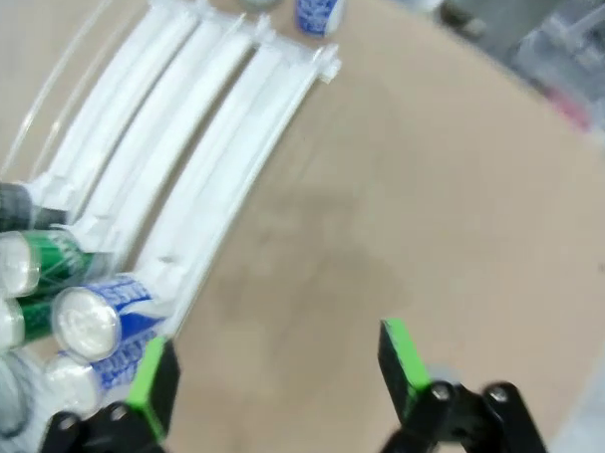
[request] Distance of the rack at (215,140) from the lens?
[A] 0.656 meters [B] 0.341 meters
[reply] B
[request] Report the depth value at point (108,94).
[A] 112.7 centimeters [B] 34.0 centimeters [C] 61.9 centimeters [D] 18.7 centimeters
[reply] B
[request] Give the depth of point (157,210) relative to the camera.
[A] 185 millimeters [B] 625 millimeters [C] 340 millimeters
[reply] C
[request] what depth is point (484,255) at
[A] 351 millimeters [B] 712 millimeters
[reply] A
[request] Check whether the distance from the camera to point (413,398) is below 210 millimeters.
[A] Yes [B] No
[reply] A
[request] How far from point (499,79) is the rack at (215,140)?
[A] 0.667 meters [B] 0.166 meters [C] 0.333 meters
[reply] C
